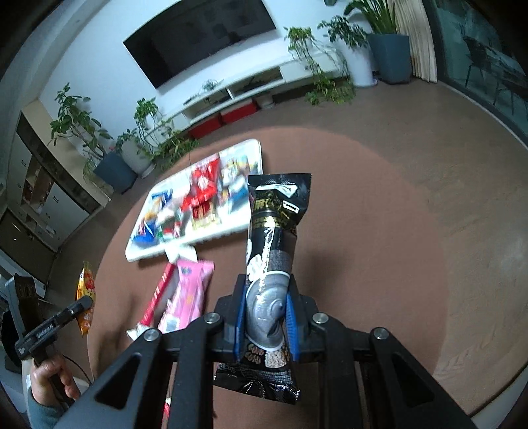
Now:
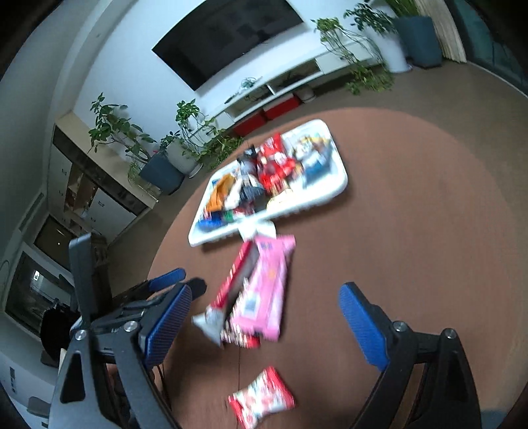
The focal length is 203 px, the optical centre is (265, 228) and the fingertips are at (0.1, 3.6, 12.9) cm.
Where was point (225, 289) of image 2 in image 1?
[150, 309]
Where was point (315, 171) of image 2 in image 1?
[241, 196]
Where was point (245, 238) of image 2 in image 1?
[170, 260]
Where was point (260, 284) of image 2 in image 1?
[179, 309]
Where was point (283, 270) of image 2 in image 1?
[200, 295]
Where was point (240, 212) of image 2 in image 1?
[169, 232]
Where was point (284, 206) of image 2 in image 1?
[203, 233]
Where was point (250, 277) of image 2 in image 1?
[172, 299]
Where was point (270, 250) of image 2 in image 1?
[189, 275]
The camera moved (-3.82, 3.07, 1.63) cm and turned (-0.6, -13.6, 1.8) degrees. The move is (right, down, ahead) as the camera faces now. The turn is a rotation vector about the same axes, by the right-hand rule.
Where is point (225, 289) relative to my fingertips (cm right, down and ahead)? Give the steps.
In image 1: (150, 309)
Lens distortion: too large to triangulate
Depth: about 21.1 cm
Right of the camera: about -4.4 cm
Down from the camera: about 6.6 cm
Offset = (right, down, depth) - fingertips = (-4.4, 6.6, 21.1) - (0.1, 3.6, 12.9) = (-4.5, 3.0, 8.2) cm
Would closing now pinch that exact spot? no
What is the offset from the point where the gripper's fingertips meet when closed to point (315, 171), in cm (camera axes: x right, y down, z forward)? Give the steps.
In image 1: (241, 196)
Lens distortion: too large to triangulate
Depth: about 25.8 cm
Right of the camera: about 6.8 cm
Down from the camera: about -7.7 cm
Offset = (right, down, depth) - fingertips = (6.8, -7.7, 25.8) - (0.1, 3.6, 12.9) = (6.7, -11.3, 12.9) cm
Would closing now pinch that exact spot? no
